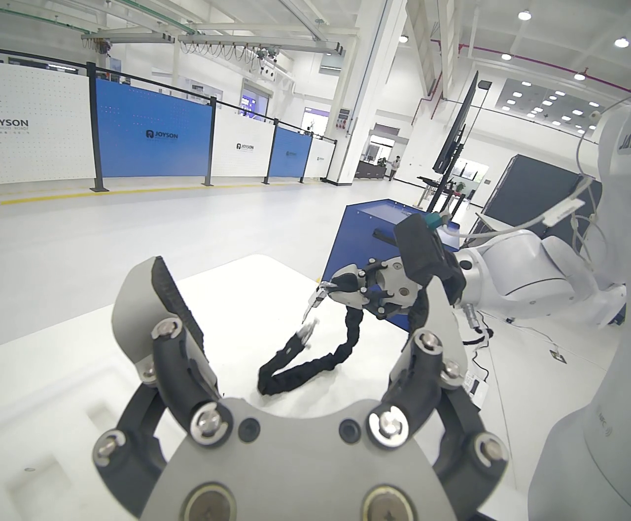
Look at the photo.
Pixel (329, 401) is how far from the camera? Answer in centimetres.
40.1
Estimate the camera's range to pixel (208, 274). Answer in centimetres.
64.0
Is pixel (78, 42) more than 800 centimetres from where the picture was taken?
No.
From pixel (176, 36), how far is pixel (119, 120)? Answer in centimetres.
441.9
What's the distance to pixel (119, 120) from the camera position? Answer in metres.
2.282
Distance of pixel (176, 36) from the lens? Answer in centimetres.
478.8
